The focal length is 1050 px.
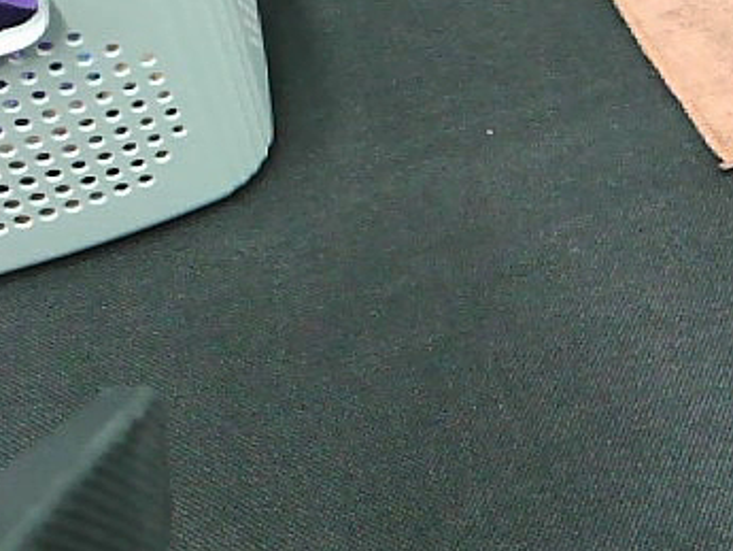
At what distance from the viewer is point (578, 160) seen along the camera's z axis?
0.47 m

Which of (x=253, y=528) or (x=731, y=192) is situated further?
(x=731, y=192)

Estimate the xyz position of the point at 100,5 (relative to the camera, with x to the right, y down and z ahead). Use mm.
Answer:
(-94, -96, 378)

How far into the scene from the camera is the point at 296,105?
51.3 cm

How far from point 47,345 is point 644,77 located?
0.29 meters

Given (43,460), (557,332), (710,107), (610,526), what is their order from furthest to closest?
1. (710,107)
2. (557,332)
3. (610,526)
4. (43,460)

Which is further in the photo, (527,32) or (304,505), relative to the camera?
(527,32)

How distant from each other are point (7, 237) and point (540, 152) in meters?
0.23

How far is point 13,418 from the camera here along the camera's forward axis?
43.4 cm

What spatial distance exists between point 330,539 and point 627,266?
16.1 centimetres

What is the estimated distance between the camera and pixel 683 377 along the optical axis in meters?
0.40

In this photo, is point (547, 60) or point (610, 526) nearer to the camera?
point (610, 526)

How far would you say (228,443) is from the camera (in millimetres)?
412

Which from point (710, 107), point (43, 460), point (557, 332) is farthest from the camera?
point (710, 107)

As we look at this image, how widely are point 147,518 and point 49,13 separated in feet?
0.97

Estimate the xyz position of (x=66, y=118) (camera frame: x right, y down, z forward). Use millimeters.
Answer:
(-115, -61, 412)

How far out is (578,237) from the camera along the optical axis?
17.40 inches

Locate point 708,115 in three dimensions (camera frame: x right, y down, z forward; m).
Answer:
(0.158, -0.073, 0.469)

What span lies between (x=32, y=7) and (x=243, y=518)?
199 millimetres

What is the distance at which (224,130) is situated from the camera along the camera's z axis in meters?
0.45

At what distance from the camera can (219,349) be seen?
43.7 cm

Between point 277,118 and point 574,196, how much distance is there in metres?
0.15

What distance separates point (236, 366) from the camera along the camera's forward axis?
0.43 metres
